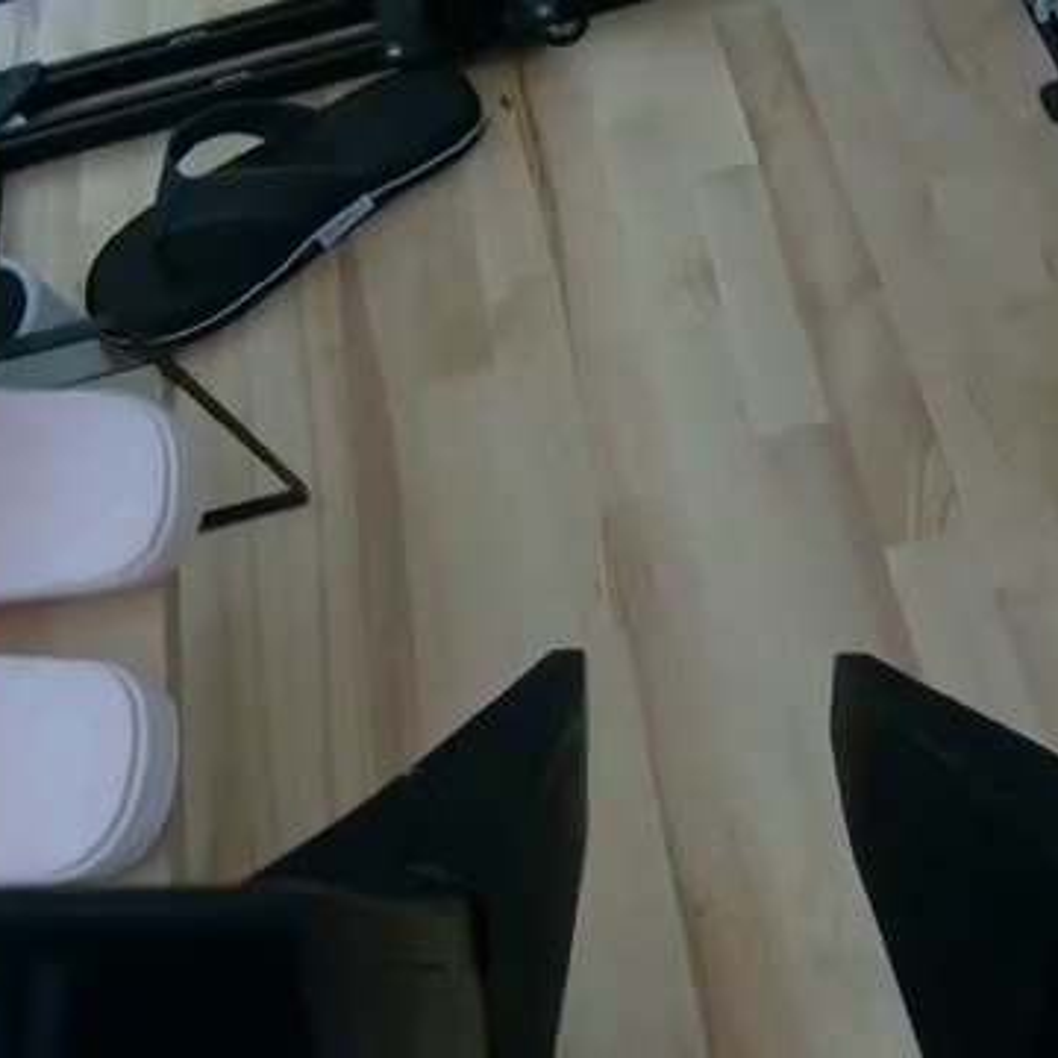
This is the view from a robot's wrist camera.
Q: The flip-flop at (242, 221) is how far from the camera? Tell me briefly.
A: From the lens, the flip-flop at (242, 221) is about 22.8 in away.
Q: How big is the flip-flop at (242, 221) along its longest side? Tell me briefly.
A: Tip to tip, the flip-flop at (242, 221) measures about 10.5 in.
